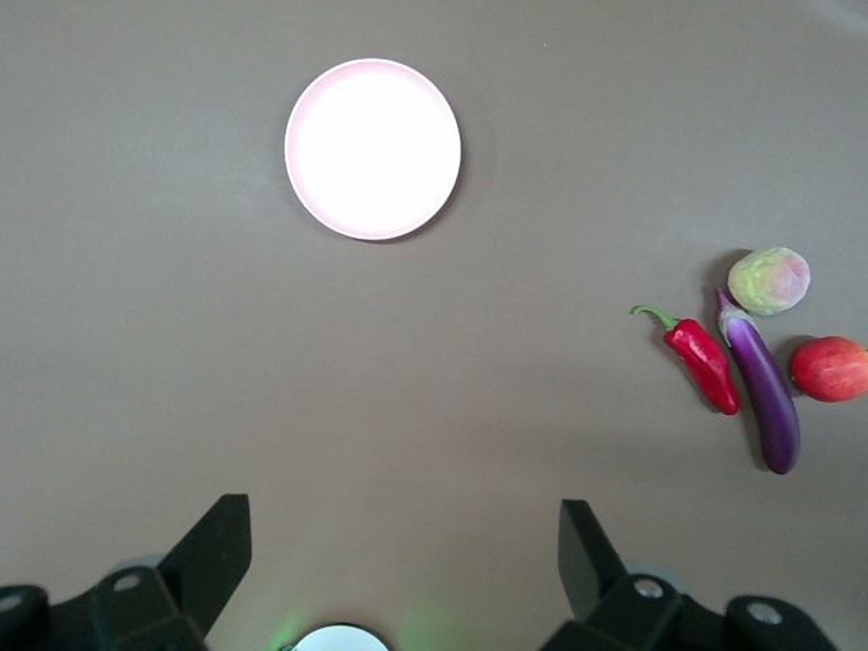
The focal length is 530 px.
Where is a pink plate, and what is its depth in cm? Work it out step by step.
Pixel: (372, 129)
Edge pixels: (309, 86), (436, 212)
Apparent size = sqrt((436 - 309)^2 + (212 - 86)^2) = 179 px
Physical size: about 19.8 cm
Distance = focal length * physical size / apparent size = 530 * 19.8 / 179 = 58.6 cm
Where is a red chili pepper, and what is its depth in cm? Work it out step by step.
Pixel: (703, 356)
Edge pixels: (658, 308), (740, 401)
Apparent size = sqrt((740 - 658)^2 + (401 - 308)^2) = 124 px
Physical size: about 14.9 cm
Distance = focal length * physical size / apparent size = 530 * 14.9 / 124 = 63.7 cm
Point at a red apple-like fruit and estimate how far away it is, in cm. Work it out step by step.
Pixel: (830, 365)
Edge pixels: (829, 337), (829, 400)
Apparent size = 400 - 337 = 63 px
Physical size: about 7.4 cm
Distance = focal length * physical size / apparent size = 530 * 7.4 / 63 = 62.3 cm
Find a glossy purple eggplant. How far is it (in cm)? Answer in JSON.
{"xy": [769, 396], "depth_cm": 62.0}
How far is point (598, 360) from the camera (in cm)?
64.9
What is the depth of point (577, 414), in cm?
65.8
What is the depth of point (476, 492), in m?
0.671
